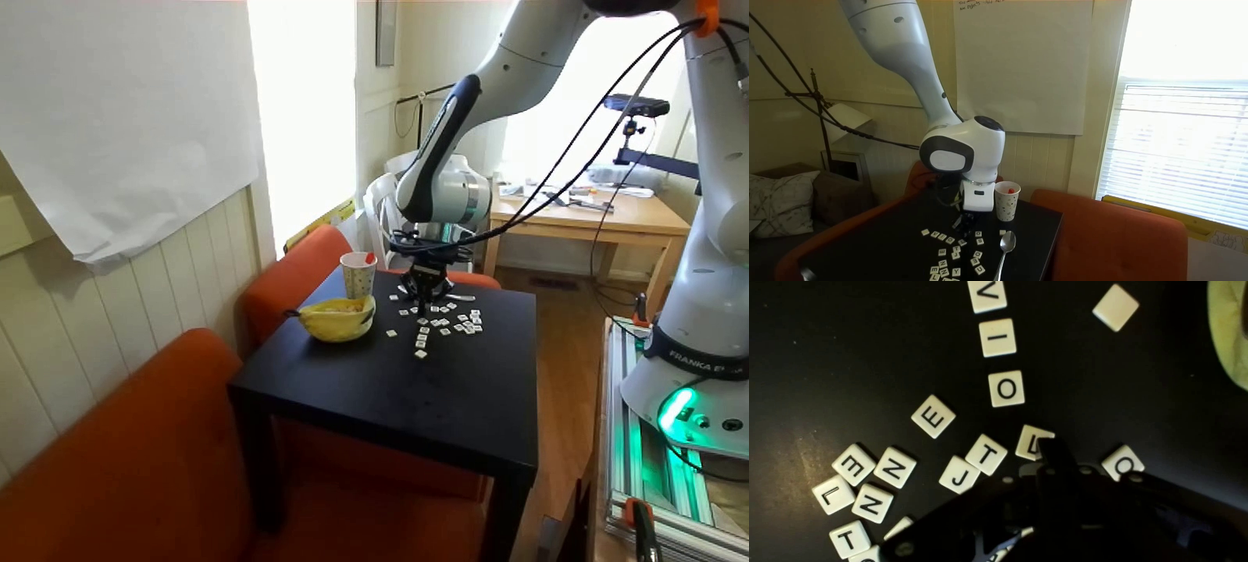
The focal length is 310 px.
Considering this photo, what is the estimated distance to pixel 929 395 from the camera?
0.173 metres

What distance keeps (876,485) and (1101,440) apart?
0.445ft

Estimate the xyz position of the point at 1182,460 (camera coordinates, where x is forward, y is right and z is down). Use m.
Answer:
(0.184, 0.110, 0.023)

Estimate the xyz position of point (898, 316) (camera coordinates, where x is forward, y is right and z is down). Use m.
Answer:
(0.167, -0.055, -0.058)

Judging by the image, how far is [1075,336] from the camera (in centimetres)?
17.2

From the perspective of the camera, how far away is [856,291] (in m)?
0.165

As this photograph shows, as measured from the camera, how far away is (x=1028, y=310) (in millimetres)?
169

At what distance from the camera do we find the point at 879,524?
183mm

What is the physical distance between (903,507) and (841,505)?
36 mm

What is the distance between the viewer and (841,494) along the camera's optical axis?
0.583 feet

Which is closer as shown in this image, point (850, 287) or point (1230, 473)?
point (850, 287)

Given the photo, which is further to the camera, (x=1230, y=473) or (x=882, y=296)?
(x=1230, y=473)

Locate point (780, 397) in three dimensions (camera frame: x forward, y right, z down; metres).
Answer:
(0.171, -0.122, -0.013)

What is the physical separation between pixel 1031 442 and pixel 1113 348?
71 mm

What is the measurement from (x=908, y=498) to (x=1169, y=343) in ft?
0.575

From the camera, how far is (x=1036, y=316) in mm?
169

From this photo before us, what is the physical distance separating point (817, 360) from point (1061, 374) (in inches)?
5.37

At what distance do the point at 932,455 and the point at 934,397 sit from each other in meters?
0.034

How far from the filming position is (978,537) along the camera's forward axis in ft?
0.339

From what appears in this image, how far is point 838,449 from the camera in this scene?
6.91 inches
